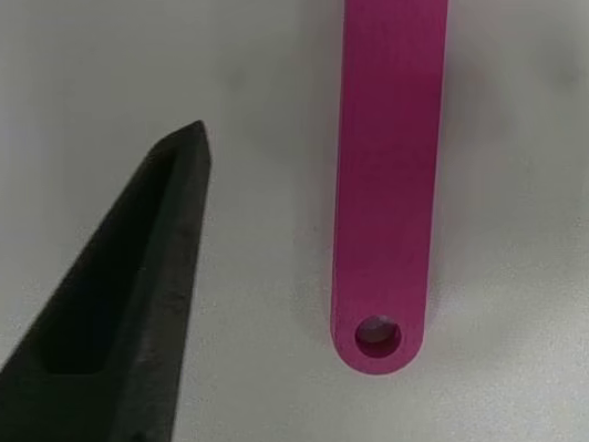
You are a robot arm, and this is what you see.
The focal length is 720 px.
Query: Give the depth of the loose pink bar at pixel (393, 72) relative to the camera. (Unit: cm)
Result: 12.4 centimetres.
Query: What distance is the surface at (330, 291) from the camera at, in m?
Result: 0.147 metres.
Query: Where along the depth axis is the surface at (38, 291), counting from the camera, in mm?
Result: 151 millimetres.
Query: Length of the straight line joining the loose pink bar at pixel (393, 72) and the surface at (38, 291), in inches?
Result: 3.3 inches.
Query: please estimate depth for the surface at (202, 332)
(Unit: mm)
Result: 151 millimetres.
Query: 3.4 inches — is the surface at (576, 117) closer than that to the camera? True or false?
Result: False.
